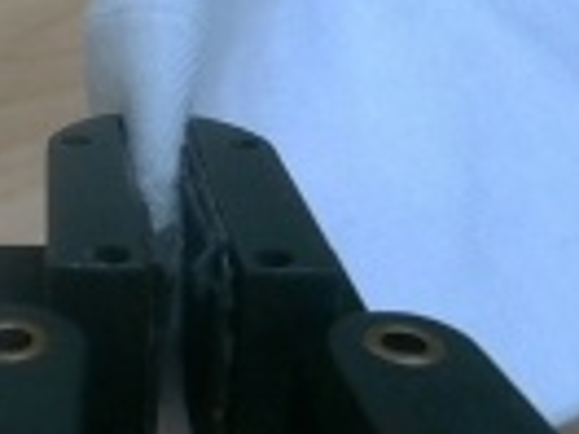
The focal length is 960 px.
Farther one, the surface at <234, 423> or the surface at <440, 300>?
the surface at <440, 300>

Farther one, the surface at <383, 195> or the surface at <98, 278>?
the surface at <383, 195>

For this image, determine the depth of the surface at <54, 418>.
6.5 centimeters

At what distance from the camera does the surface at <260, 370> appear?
8.4 centimeters

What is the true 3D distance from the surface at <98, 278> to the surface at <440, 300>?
7.7 centimeters

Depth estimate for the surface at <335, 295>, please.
8.5 centimeters

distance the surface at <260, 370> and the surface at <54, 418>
2.4 centimeters

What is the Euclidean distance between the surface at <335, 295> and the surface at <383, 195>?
7.2 centimeters

